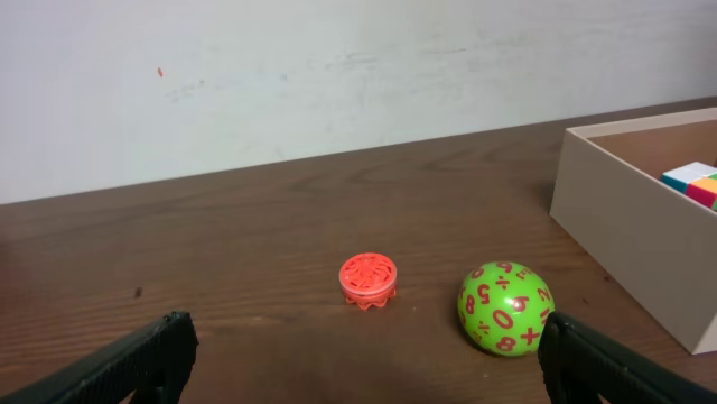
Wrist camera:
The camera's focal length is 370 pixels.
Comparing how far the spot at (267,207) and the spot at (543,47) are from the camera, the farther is the spot at (543,47).
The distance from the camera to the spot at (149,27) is 484 mm.
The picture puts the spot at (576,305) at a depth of 298 mm.
